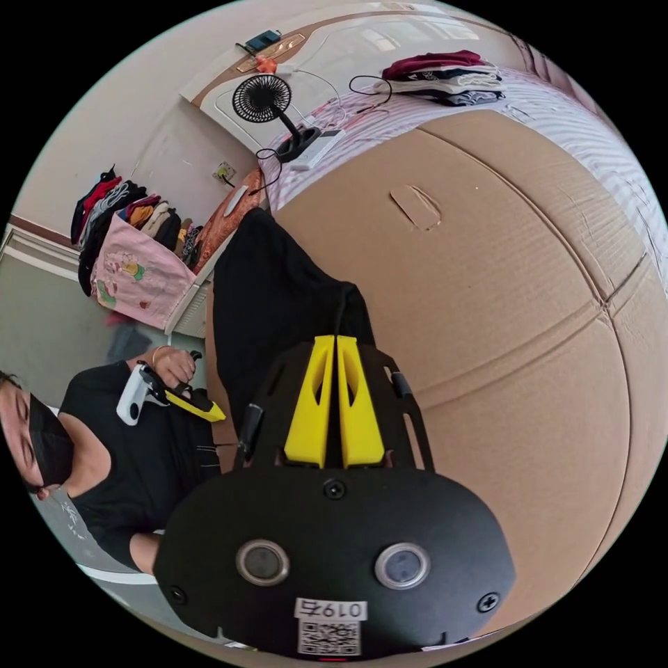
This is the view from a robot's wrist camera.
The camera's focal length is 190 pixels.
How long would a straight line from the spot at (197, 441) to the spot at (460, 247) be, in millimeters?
Approximately 760 millimeters
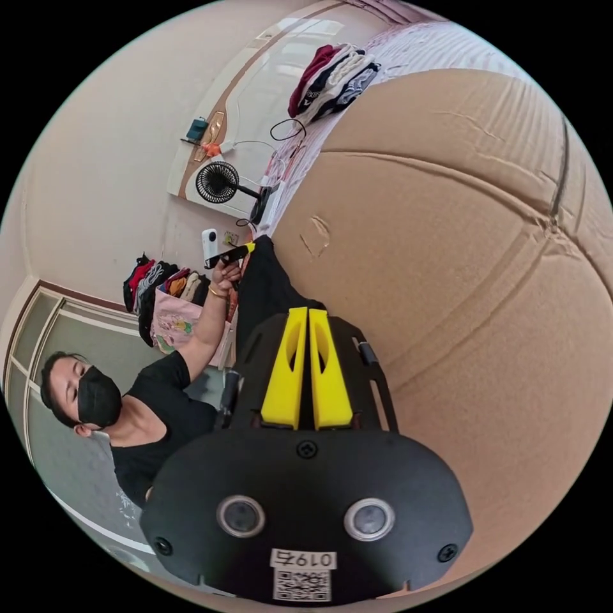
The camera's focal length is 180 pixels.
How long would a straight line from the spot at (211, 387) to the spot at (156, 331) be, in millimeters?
Approximately 841 millimeters
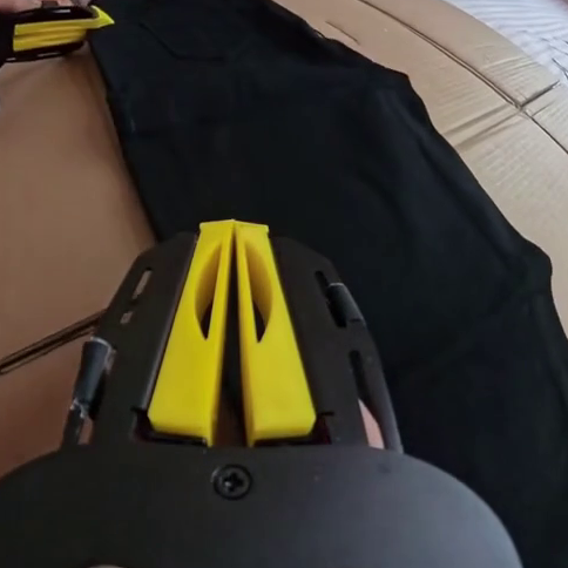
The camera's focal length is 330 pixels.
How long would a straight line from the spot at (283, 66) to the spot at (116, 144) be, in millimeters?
Approximately 225 millimeters
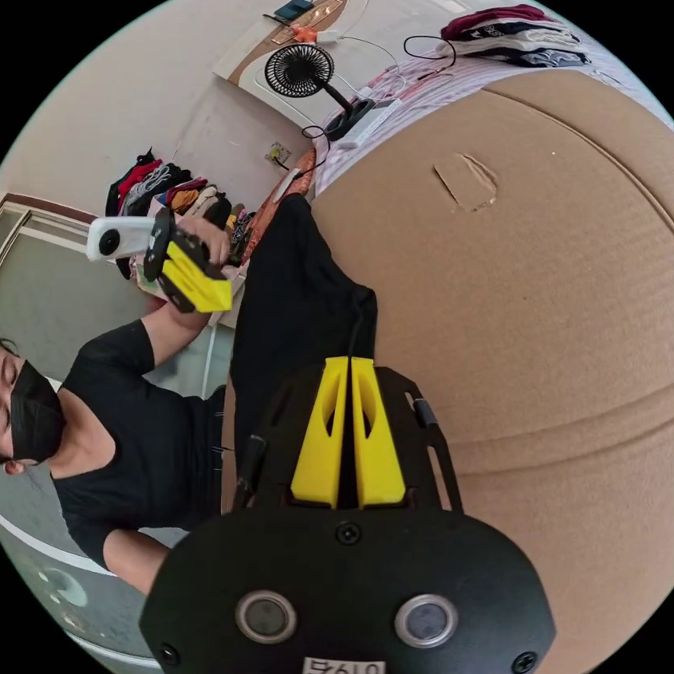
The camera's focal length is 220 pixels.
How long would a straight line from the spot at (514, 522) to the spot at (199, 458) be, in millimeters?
Approximately 668 millimeters
